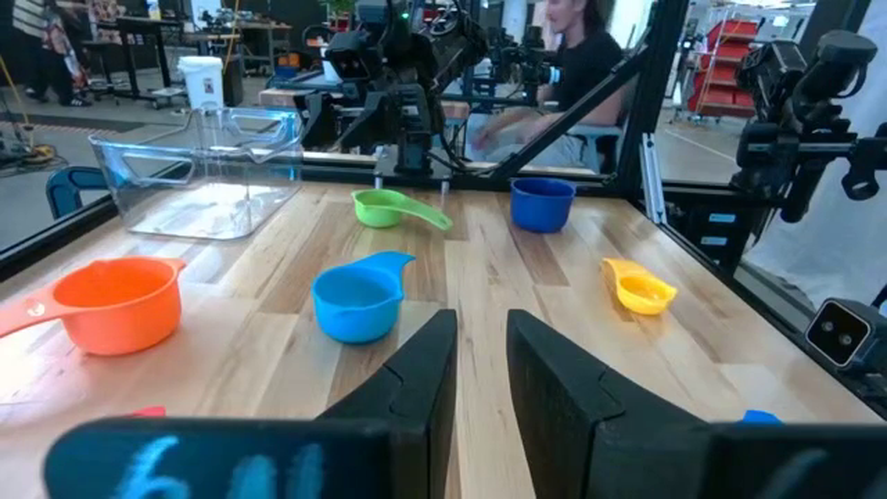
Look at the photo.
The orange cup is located 32.1 cm from the end effector's fingertips.
